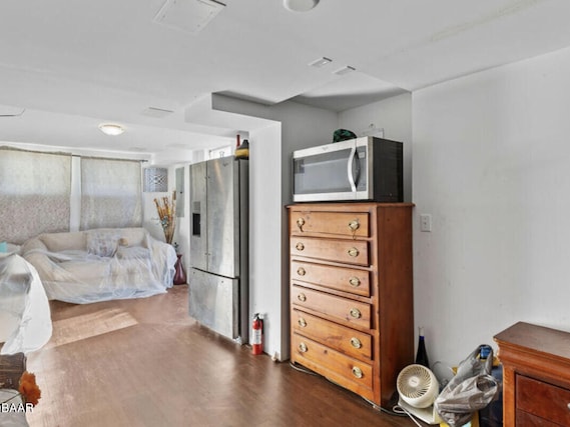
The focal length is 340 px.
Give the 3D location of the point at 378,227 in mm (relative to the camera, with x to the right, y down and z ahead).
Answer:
(587, 89, 2197)

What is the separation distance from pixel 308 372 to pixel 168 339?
59.8 inches

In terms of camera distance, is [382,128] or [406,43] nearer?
[406,43]

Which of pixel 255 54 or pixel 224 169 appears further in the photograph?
pixel 224 169

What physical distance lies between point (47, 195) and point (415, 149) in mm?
5693

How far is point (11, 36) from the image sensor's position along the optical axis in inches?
64.0

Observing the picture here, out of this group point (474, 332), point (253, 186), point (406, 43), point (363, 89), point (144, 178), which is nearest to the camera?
point (406, 43)

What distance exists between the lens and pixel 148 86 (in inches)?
92.5

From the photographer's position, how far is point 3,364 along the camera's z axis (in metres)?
1.34

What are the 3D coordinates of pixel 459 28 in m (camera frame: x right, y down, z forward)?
(0.81, -0.86, 1.62)

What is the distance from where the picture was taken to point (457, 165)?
2.24m

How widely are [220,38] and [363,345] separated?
2.01m

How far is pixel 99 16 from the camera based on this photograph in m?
1.47

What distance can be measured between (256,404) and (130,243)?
173 inches

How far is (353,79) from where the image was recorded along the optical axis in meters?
2.49

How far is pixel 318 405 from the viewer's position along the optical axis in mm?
2258

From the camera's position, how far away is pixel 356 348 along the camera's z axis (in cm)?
231

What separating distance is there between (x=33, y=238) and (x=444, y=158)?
5.79 m

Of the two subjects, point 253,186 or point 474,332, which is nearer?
point 474,332

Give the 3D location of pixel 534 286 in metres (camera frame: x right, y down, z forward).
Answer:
(1.35, 0.40, 1.92)

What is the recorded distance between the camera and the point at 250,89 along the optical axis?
2.46 meters

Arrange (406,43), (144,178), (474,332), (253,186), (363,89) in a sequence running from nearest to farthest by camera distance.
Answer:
(406,43) → (474,332) → (363,89) → (253,186) → (144,178)

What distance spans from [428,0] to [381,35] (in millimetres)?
294
